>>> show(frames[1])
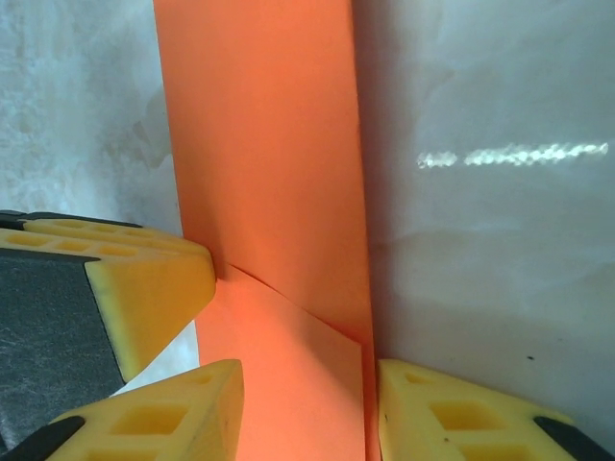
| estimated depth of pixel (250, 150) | 10.3 cm |
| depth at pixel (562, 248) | 6.2 cm |
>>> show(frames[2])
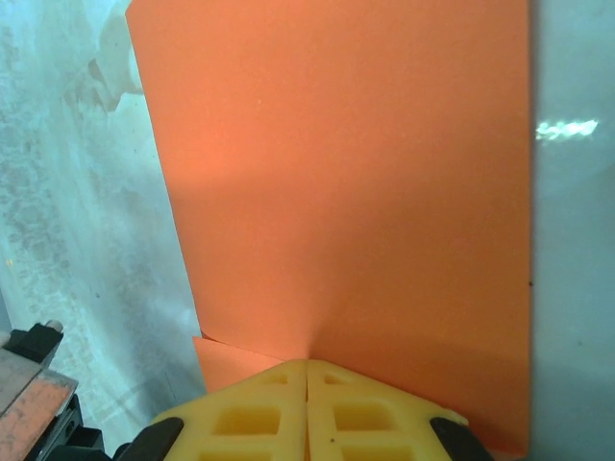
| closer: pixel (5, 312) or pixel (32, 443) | pixel (32, 443) |
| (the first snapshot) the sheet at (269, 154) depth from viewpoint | 9.9 cm |
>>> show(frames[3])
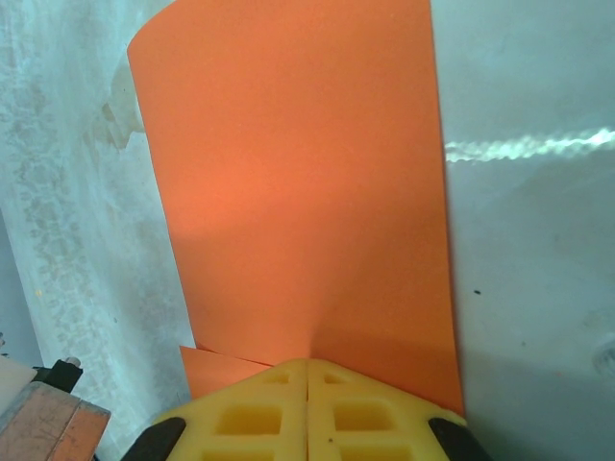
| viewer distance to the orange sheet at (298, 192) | 8.5 cm |
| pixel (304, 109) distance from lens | 7.8 cm |
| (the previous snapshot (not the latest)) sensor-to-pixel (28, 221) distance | 28.2 cm |
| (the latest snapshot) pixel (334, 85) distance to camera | 7.2 cm |
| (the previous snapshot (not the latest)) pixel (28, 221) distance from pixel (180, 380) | 21.7 cm |
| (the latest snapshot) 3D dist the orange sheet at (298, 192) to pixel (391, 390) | 4.5 cm |
